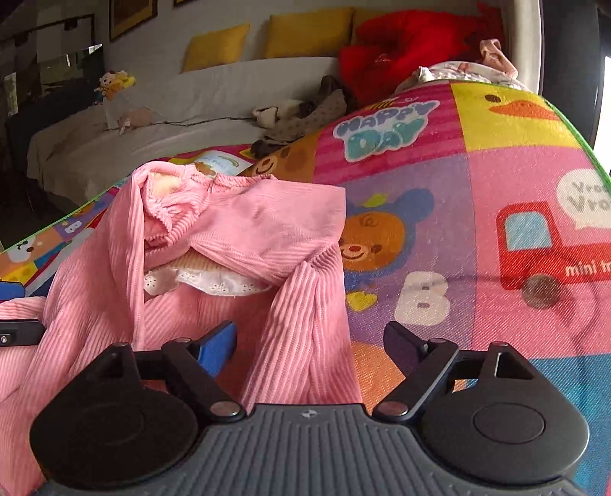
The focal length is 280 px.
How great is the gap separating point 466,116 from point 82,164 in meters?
1.373

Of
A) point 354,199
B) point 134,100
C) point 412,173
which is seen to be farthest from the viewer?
point 134,100

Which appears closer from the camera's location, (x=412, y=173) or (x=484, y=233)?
(x=484, y=233)

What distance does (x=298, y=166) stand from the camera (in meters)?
0.377

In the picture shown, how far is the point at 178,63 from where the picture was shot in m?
1.299

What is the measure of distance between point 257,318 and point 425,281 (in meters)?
0.118

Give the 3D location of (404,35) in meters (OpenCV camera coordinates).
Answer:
(0.279, -0.649, 0.601)

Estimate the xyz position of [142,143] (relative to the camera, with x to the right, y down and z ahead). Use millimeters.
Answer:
(-718, -502, 1011)

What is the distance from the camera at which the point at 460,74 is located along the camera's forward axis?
449 mm

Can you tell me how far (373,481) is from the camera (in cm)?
3.6

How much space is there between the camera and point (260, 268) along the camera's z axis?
201 millimetres

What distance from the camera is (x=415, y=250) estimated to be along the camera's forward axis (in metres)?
0.215

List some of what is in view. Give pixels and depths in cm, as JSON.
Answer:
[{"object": "hanging sleeve", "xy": [305, 336], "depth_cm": 12.9}, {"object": "mat", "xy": [477, 213], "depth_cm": 19.6}, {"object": "garment", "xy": [237, 237], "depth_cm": 21.7}]

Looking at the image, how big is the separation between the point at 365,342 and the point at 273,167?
0.317 meters

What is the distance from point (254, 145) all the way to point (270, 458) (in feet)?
2.166

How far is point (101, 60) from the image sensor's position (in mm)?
1461

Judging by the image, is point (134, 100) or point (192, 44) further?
point (134, 100)

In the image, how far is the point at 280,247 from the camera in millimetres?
218
